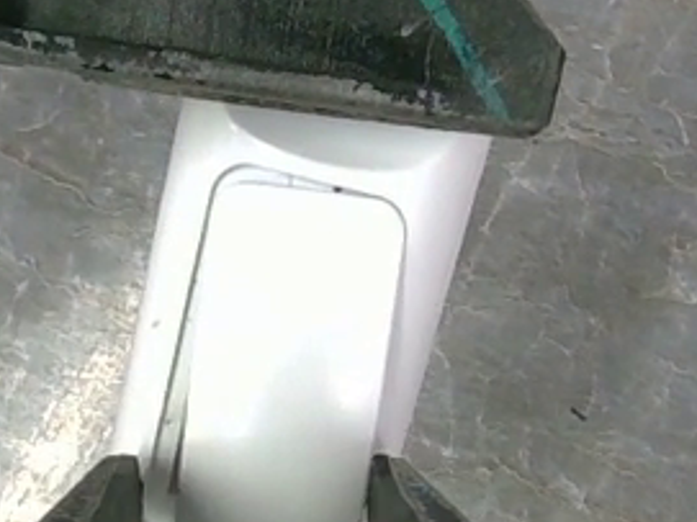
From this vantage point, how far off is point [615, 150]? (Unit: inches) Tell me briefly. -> Point [615, 150] sits 14.0 in from the camera.
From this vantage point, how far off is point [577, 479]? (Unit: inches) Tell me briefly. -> Point [577, 479] sits 13.4 in from the camera.
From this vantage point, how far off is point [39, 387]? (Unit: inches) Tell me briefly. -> Point [39, 387] sits 13.7 in from the camera.
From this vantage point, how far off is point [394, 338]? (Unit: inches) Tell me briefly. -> Point [394, 338] sits 5.8 in from the camera.
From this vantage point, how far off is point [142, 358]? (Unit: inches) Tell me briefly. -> Point [142, 358] sits 5.9 in from the camera.
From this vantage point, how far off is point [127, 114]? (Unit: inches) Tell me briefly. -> Point [127, 114] sits 14.3 in from the camera.
